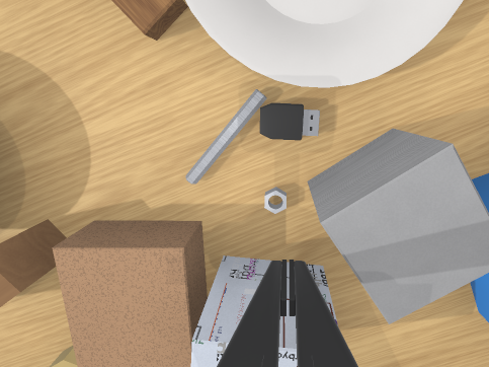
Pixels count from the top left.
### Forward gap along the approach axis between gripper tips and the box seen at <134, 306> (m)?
0.012

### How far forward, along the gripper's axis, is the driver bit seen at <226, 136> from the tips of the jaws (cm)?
3.8

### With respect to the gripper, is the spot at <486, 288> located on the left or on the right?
right

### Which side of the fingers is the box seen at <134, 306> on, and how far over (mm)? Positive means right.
-82

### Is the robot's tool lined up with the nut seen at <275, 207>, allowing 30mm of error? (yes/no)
Yes.

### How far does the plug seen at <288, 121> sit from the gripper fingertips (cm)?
7.3

